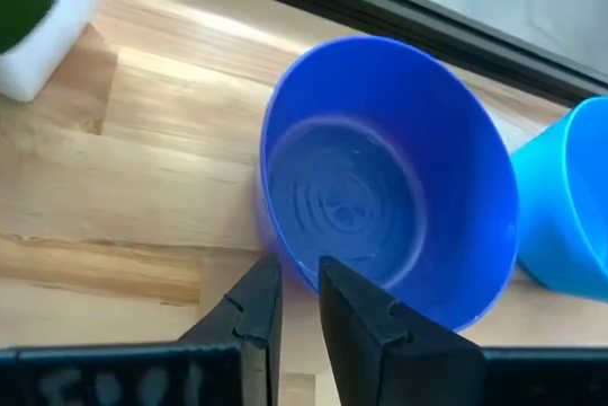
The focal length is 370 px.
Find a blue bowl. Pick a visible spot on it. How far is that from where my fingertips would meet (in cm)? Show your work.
Where the fingertips would meet: pixel (305, 270), depth ≈ 11.0 cm
Blue bowl: pixel (579, 173), depth ≈ 23.4 cm
Forward = object depth - fingertip depth = 23.4 - 11.0 = 12.4 cm
Right of the fingertips ≈ 19.0 cm
Down from the fingertips ≈ -4.1 cm
Distance = √(forward² + right² + down²) = √(12.4² + 19.0² + (-4.1)²) = 23.1 cm
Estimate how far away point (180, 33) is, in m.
0.169
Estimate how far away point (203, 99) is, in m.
0.165
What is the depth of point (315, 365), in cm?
15.5
